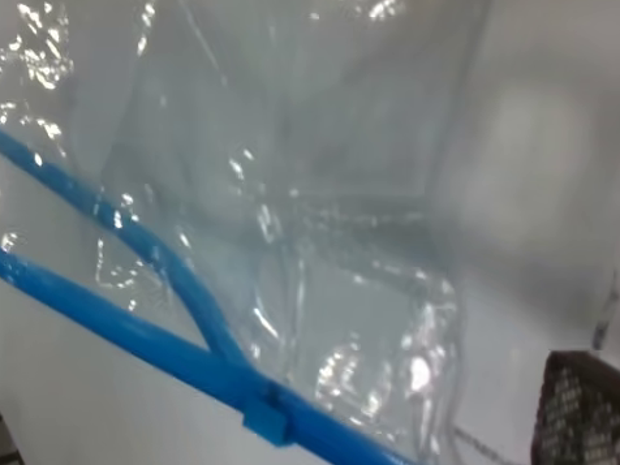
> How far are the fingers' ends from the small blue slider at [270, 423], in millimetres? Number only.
39
